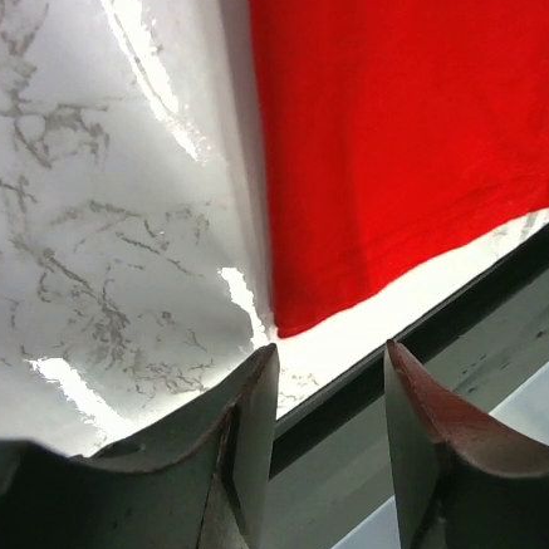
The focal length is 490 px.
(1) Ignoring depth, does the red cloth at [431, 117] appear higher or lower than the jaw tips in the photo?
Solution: higher
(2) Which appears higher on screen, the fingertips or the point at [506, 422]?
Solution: the fingertips
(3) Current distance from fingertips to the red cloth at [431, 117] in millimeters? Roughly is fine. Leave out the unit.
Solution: 76
